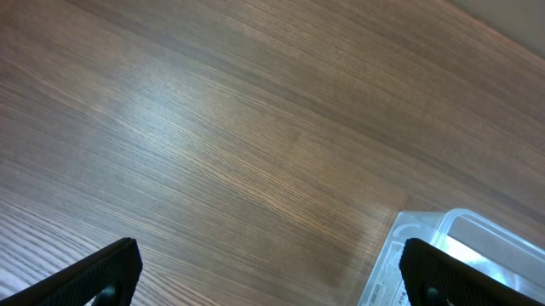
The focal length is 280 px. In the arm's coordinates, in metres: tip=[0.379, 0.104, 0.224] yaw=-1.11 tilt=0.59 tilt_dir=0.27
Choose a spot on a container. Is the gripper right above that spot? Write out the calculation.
Container: at (458, 232)
Going straight down, the gripper lands at: (247, 206)
Gap right in the image ≈ 0.279 m
Gap up in the image ≈ -0.034 m
Image right, in the arm's axes = (cos(yaw), sin(yaw)) = (cos(-1.11), sin(-1.11)) = (0.445, -0.896)
Image up, in the arm's axes = (-sin(yaw), cos(yaw)) = (0.896, 0.445)
Move = gap right · image right + gap up · image up = 0.279 · (0.445, -0.896) + (-0.034) · (0.896, 0.445) = (0.094, -0.265) m
Target = tip + move = (0.379, 0.104) + (0.094, -0.265) = (0.473, -0.161) m
Length of the move = √(0.094² + (-0.265)²) = 0.281 m
Lined up (within 0.02 m)? 0.281 ≥ 0.02, so no
